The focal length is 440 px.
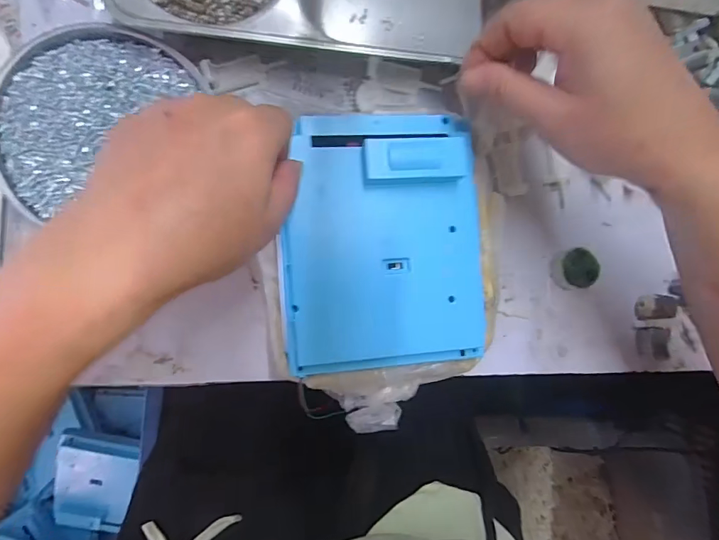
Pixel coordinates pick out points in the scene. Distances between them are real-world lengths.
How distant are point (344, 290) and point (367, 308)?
0.060 feet

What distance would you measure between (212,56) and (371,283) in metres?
0.187

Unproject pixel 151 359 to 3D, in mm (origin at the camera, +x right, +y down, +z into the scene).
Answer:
(-147, 63, 309)

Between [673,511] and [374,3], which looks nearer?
[374,3]

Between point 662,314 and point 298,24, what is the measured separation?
0.351 meters

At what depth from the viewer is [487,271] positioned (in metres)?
0.301

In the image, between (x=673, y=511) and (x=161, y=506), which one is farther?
(x=673, y=511)

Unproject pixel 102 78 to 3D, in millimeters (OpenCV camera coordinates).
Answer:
(-166, -124, 283)

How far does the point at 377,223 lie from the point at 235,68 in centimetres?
15.1

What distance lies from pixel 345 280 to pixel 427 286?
0.052 meters

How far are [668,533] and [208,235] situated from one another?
925 millimetres

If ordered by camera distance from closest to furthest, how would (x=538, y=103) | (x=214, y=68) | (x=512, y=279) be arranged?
(x=538, y=103) → (x=214, y=68) → (x=512, y=279)

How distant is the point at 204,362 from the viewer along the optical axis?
0.313m

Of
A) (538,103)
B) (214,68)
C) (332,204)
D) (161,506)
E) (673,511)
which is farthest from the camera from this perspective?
(673,511)

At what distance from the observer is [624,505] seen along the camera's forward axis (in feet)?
2.824

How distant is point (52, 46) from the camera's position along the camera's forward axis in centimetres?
27.6

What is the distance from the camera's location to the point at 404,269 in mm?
276

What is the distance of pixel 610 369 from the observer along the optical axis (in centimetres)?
36.6

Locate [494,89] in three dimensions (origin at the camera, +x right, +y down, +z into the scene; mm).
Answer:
(72, -97, 235)

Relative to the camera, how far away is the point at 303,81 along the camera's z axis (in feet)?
1.054

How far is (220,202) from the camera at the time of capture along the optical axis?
17.9 centimetres

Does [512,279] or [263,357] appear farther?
[512,279]

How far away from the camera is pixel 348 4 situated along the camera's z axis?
317mm
